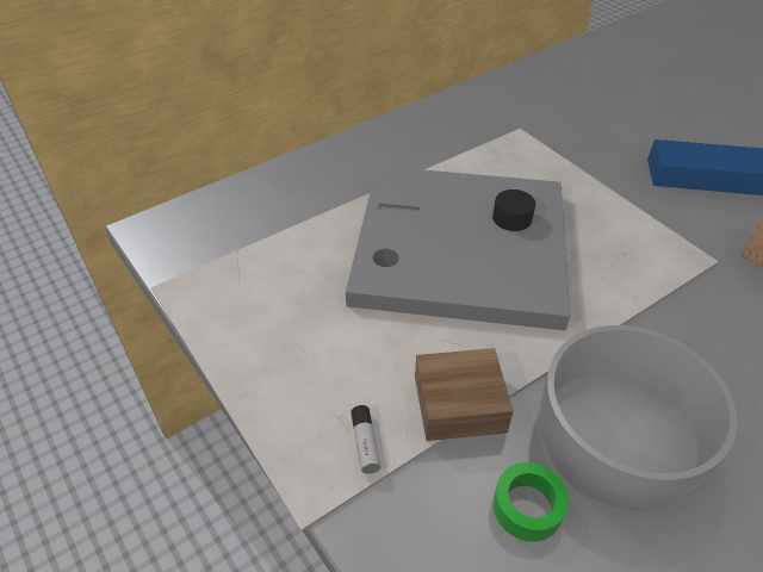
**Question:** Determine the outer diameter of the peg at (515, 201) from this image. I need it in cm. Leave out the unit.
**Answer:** 3.8

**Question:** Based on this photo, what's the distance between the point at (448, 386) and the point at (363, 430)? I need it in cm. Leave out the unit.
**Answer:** 7.1

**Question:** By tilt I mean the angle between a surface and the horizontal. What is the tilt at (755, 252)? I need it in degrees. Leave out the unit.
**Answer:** 90

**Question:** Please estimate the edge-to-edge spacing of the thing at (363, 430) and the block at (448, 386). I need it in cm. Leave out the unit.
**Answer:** 3.8

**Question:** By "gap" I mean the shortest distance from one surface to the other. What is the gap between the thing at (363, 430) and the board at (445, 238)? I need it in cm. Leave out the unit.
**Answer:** 10.7

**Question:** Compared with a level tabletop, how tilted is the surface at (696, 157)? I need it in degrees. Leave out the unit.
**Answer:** 0

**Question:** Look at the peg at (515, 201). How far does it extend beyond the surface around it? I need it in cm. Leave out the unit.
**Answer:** 2.0

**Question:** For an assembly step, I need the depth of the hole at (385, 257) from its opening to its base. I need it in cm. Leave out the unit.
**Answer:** 1.8

